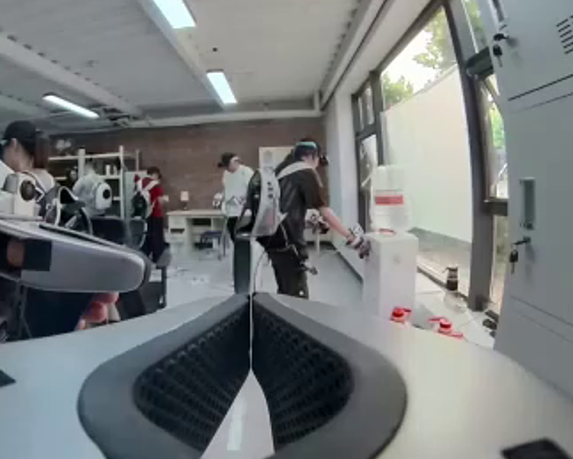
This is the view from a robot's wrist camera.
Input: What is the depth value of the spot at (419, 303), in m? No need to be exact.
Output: From the lens, the spot at (419, 303) is about 1.87 metres away.
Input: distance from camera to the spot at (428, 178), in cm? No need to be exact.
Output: The depth of the spot at (428, 178) is 224 centimetres.
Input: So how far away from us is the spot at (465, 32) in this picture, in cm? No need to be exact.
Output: The spot at (465, 32) sits 128 centimetres from the camera.
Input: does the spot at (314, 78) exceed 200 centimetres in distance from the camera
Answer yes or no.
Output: Yes.
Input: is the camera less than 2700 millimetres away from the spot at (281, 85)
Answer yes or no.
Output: No.
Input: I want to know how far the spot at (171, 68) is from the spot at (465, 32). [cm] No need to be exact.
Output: The estimated distance from the spot at (465, 32) to the spot at (171, 68) is 326 centimetres.
